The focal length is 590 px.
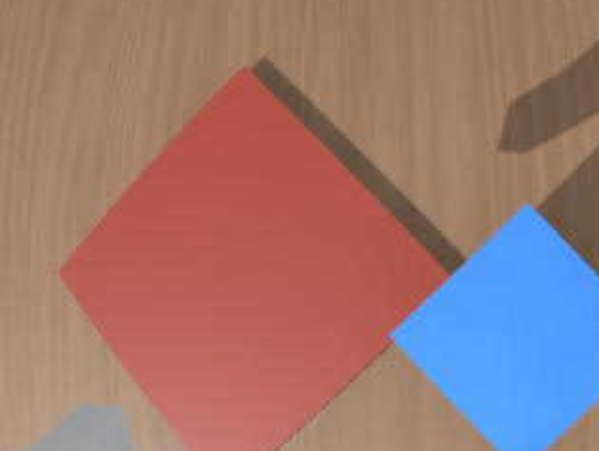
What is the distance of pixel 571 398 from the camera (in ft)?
0.40

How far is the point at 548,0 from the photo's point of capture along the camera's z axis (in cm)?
18.4

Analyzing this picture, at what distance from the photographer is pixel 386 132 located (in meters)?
0.19

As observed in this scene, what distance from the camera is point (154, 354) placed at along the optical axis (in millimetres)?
200

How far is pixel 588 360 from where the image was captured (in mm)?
123

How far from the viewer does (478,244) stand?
179mm

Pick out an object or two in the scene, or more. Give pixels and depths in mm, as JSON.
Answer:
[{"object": "block", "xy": [523, 337], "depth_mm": 129}, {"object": "tile", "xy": [248, 278], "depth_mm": 194}]
